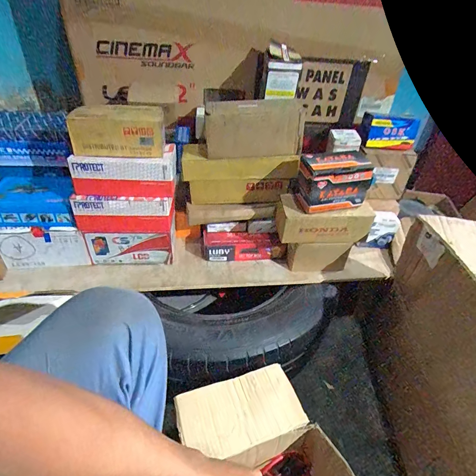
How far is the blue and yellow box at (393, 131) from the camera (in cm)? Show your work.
Edge pixels: (358, 129), (417, 135)
True size: about 13.9 cm
Size in pixels = sqrt((417 - 358)^2 + (135 - 129)^2) = 59 px
Focal length: about 310 px
Depth = focal length * true size / size in pixels = 310 * 13.9 / 59 = 73.0 cm
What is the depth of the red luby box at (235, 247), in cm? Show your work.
Edge pixels: (202, 243), (274, 246)
True size: about 17.0 cm
Size in pixels = sqrt((274 - 202)^2 + (246 - 243)^2) = 72 px
Depth = focal length * true size / size in pixels = 310 * 17.0 / 72 = 73.2 cm
